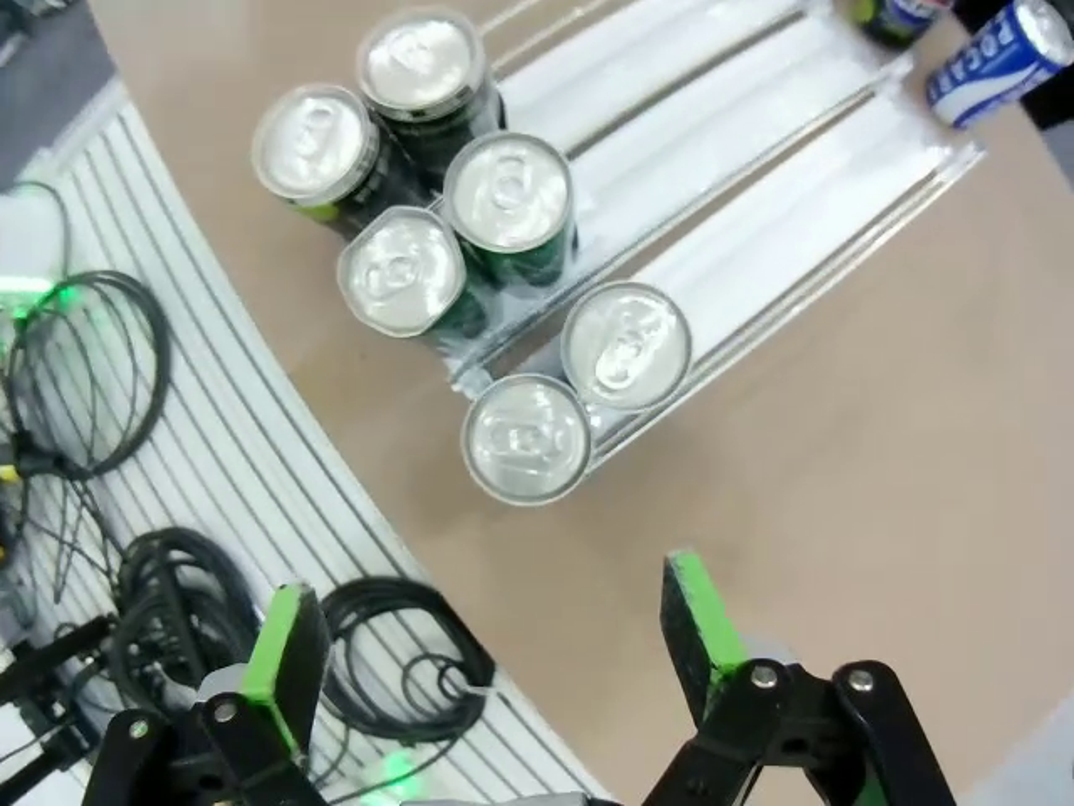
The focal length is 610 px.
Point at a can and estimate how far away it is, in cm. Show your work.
Pixel: (527, 437)
Edges: (462, 439), (591, 439)
Apparent size = 591 − 462 = 129 px
Physical size ≈ 5.0 cm
Depth = focal length × physical size ÷ apparent size = 610 × 5.0 ÷ 129 = 23.6 cm
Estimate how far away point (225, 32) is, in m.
0.372
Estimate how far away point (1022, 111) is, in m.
0.342
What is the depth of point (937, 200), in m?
0.353
